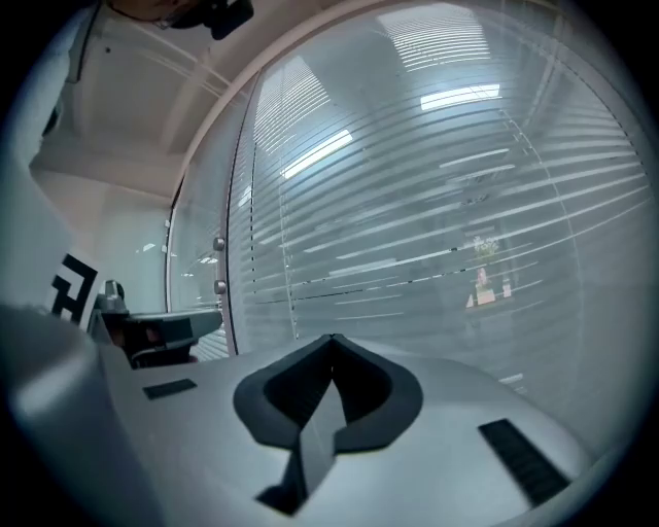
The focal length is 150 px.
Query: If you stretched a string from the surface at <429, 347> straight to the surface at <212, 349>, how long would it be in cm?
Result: 51.4 cm
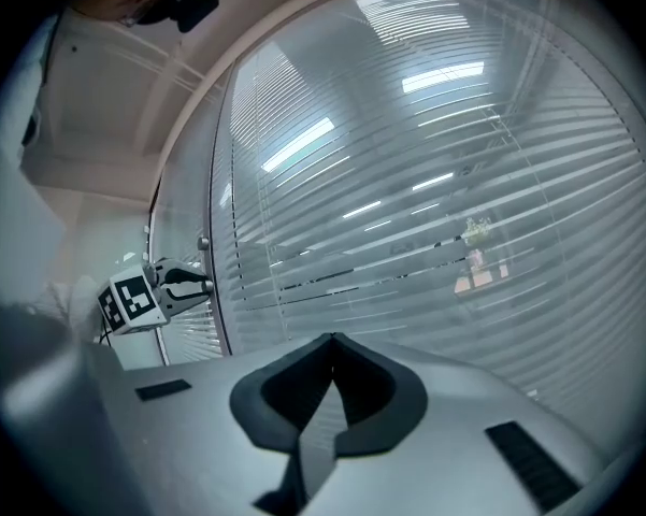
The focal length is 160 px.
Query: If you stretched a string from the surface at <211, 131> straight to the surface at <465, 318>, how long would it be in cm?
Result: 78.8 cm
